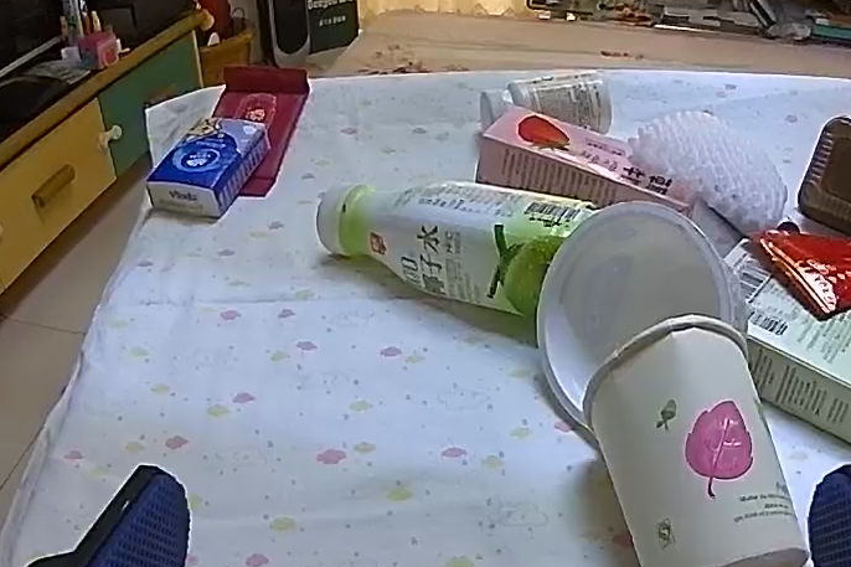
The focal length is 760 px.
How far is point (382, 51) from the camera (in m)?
2.371
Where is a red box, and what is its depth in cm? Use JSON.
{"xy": [261, 98], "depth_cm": 54.6}
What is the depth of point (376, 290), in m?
0.397
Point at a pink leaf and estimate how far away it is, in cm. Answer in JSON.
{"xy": [718, 441], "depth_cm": 23.0}
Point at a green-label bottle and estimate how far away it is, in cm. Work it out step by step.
Pixel: (459, 241)
Endpoints: (433, 296), (463, 182)
Apparent span = √((463 − 433)² + (296 − 182)²) = 118 px
True span ≈ 5.8 cm
Depth = focal length × true span / apparent span = 760 × 5.8 / 118 = 37.4 cm
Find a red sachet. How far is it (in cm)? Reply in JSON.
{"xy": [837, 272], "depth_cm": 34.6}
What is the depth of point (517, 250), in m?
0.347
